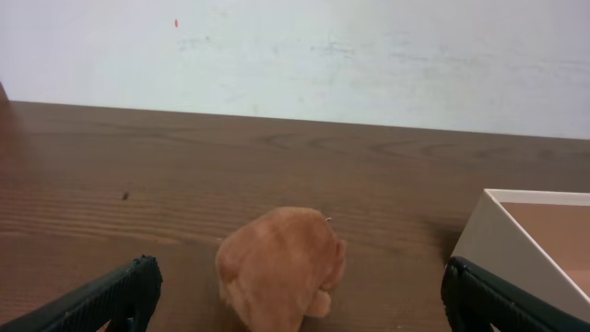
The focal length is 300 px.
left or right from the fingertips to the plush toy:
left
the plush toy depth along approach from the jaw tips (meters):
0.091
